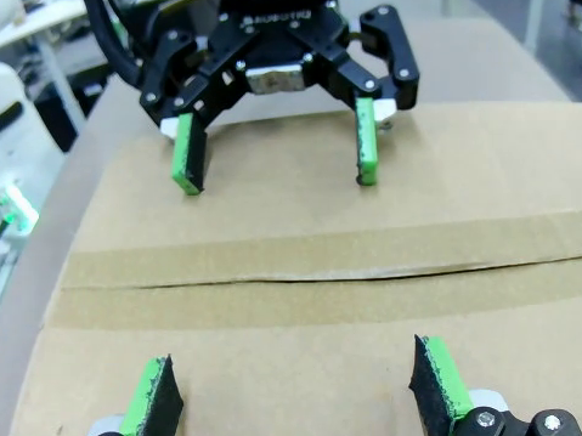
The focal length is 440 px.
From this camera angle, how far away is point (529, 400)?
12.3 centimetres

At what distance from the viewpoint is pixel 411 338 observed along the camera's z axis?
157 millimetres

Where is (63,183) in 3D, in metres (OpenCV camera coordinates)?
(-0.247, -0.041, 0.441)

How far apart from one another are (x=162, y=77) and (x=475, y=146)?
177 mm

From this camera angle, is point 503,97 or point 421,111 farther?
point 503,97

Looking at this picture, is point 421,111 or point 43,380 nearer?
point 43,380

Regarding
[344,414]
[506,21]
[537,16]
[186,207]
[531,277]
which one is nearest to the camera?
[344,414]

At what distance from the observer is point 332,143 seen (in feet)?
0.792

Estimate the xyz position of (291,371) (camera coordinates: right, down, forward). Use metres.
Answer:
(0.000, 0.055, 0.153)

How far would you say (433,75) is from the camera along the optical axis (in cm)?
49.5

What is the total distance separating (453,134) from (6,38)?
177.6 centimetres

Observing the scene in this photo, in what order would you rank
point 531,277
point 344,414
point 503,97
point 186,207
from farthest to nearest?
point 503,97
point 186,207
point 531,277
point 344,414

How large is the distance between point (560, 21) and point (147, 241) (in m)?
3.403

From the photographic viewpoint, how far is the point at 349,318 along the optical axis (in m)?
0.167

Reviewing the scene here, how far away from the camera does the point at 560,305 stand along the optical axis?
148 millimetres

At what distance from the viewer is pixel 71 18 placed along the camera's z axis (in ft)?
4.398

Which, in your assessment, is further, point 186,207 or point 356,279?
point 186,207

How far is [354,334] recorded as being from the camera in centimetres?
16.1

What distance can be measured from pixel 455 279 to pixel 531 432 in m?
0.092

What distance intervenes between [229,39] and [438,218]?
14.6cm

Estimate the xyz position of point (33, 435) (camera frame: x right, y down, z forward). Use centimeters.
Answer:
(-10.3, 8.5, 14.1)

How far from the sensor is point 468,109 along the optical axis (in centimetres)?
24.7

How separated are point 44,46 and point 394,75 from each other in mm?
1667
